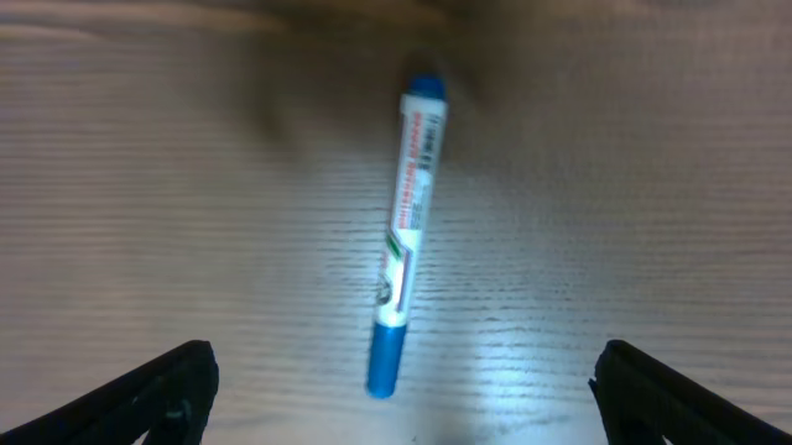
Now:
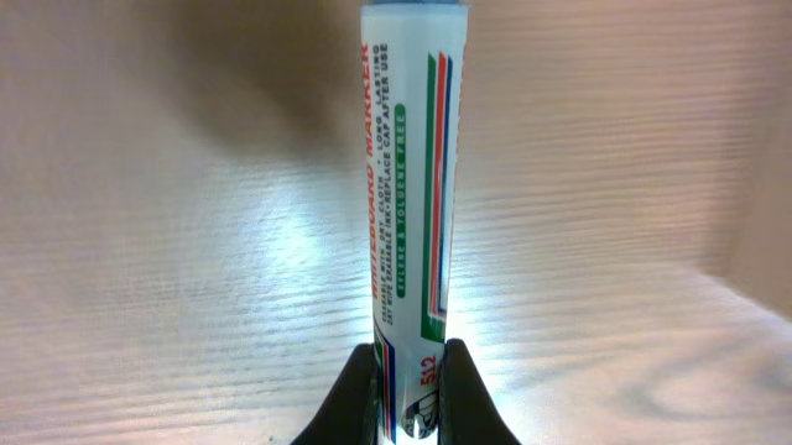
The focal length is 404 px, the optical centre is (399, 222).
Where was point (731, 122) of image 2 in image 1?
out of view
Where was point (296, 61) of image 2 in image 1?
[516, 63]
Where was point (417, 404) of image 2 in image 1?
moved
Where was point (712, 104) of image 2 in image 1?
out of view
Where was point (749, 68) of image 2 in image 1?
out of view
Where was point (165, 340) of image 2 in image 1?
[339, 320]
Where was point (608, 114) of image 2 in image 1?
out of view
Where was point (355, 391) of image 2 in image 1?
on the gripper
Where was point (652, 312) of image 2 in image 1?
out of view
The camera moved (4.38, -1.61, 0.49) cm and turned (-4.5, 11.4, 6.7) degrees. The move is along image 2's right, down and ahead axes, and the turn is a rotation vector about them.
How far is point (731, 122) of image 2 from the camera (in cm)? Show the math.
Match in image 1: out of view, so can't triangulate
Depth ≈ 19.1 cm
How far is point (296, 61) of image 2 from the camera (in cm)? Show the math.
Match in image 1: (516, 63)
Lens distortion: small
With the camera's turn undone = (516, 63) rotated by (4.5, -11.4, -6.7) degrees = (414, 23)
Parallax in x = 414 - 296 = 118 px
Pixels from centre = 414 - 399 = 15 px
Depth = (focal length × move right - pixels from centre × move ahead) / parallax = (404 × 4.38 - 15 × 0.49) / 118 = (1769.52 - 7.35) / 118 = 1762.17 / 118 = 14.9 cm
